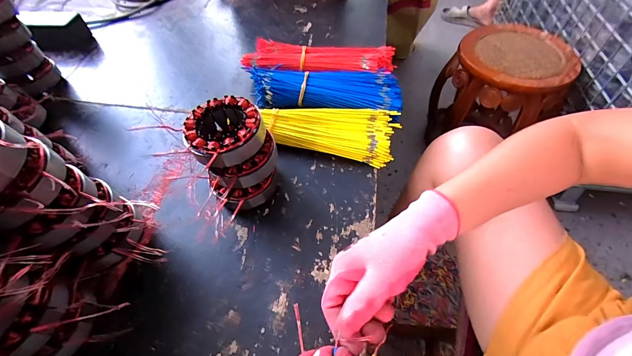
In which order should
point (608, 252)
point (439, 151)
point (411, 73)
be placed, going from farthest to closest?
point (411, 73) > point (608, 252) > point (439, 151)

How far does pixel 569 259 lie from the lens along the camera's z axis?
0.38m

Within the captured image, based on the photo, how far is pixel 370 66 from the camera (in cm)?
49.4

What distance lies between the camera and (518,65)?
0.81 meters

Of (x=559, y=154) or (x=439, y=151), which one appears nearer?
(x=559, y=154)

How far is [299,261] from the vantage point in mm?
351

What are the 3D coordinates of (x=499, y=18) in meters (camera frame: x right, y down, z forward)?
(0.832, -0.724, 1.358)

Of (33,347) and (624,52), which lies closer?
(33,347)

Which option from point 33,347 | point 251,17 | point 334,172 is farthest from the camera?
point 251,17

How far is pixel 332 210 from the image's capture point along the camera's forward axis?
38.8 centimetres

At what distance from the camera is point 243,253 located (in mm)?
362

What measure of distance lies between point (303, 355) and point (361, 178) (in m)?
0.23

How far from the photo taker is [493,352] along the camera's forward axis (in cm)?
38.7

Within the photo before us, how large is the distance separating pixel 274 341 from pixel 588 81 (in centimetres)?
103.1

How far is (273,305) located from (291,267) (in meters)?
0.04

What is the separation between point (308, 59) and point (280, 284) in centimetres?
37.2

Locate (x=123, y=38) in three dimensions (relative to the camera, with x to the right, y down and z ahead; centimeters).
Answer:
(-42.9, -31.0, 66.7)

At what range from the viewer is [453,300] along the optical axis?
816 mm

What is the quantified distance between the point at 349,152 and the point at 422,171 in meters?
0.15

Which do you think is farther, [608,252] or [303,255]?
[608,252]

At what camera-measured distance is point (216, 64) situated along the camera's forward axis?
0.58m

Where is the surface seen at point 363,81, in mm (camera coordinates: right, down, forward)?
(77, -156, 484)

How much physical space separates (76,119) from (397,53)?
4.152 feet
